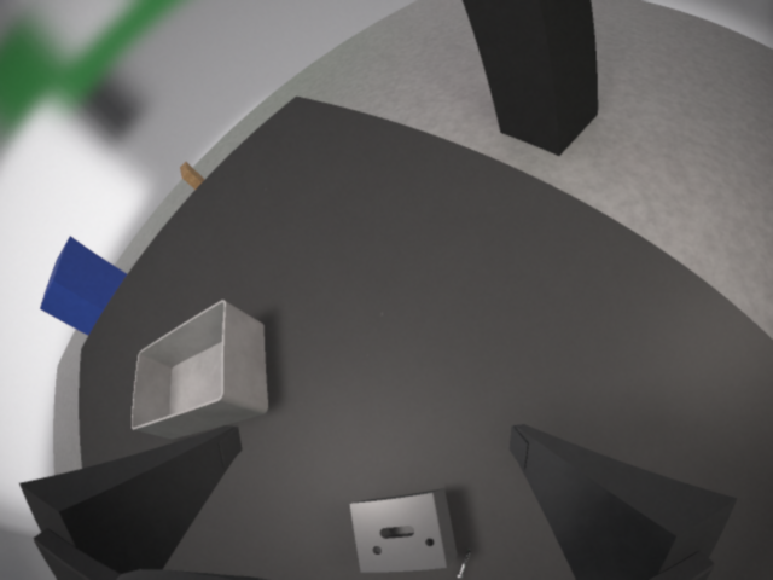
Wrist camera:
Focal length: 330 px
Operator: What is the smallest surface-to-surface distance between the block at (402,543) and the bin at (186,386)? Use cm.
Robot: 15.9
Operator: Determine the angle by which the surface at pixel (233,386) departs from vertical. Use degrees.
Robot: 0
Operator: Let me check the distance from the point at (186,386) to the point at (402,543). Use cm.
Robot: 38.7
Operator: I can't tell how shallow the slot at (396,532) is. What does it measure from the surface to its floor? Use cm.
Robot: 1.8
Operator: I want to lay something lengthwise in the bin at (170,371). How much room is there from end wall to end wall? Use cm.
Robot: 21.3
